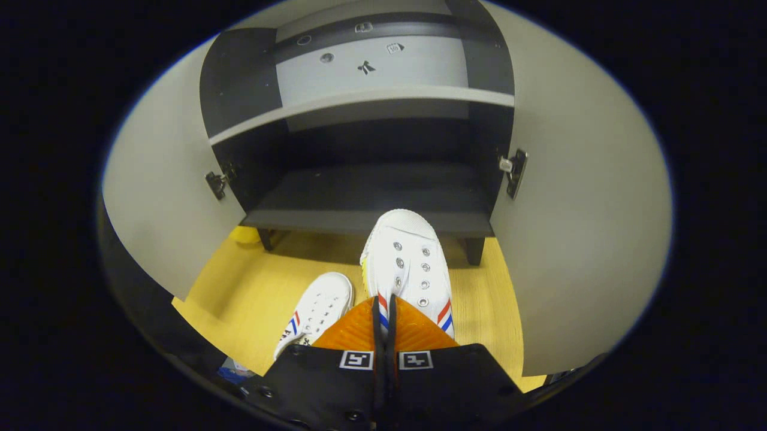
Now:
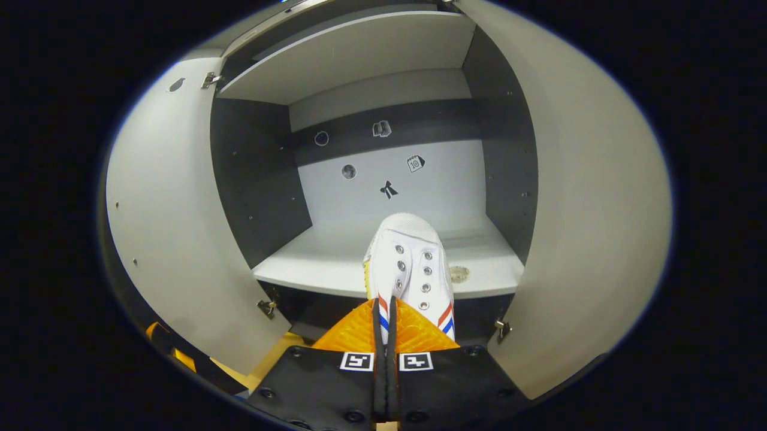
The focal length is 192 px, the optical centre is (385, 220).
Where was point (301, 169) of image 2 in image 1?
[279, 65]
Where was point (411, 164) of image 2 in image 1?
[391, 49]
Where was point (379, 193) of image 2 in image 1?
[355, 70]
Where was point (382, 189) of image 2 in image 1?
[359, 67]
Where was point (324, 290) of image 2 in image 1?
[279, 118]
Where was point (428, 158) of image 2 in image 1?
[408, 45]
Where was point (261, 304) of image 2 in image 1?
[210, 177]
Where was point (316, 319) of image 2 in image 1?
[274, 204]
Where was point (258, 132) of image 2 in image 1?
[246, 37]
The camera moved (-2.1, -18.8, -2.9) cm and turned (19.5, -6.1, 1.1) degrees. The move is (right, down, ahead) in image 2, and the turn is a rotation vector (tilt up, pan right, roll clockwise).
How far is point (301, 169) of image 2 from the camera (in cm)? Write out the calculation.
In image 1: (279, 65)
Lens distortion: too large to triangulate
Depth ≈ 49.2 cm
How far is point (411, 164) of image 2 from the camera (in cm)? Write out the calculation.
In image 1: (391, 49)
Lens distortion: too large to triangulate
Depth ≈ 43.1 cm
